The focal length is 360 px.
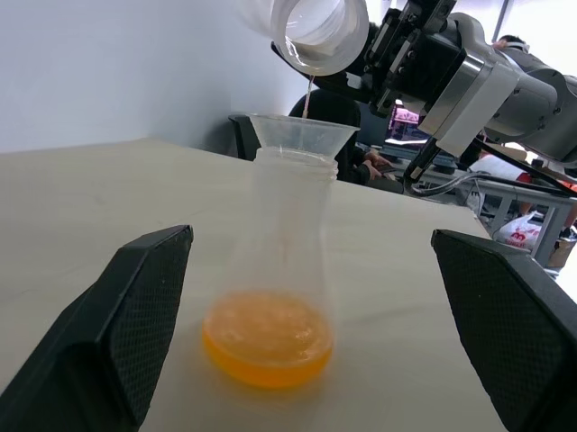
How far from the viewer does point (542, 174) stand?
10.86 inches

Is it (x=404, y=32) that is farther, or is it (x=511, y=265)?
(x=404, y=32)

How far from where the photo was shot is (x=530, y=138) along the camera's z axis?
0.808ft

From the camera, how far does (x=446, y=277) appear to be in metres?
0.095

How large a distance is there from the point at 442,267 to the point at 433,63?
136 millimetres

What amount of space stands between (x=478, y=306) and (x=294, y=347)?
16.4 cm

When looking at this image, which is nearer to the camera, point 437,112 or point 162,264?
point 162,264

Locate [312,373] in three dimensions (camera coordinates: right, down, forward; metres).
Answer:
(0.015, 0.095, 0.213)

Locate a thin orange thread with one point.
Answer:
(307, 98)

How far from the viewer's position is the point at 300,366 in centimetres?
20.9

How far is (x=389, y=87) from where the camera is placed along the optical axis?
197mm

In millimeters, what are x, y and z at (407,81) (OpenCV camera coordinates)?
(65, -74, 193)

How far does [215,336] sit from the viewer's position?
0.220 metres

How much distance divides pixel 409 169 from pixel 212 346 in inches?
6.77

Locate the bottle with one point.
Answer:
[280,236]

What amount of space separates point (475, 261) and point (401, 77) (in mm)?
143

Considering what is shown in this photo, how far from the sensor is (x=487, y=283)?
0.074 m

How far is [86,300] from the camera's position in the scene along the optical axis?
0.061m

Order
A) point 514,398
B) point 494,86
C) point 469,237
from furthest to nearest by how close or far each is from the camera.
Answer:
1. point 494,86
2. point 469,237
3. point 514,398
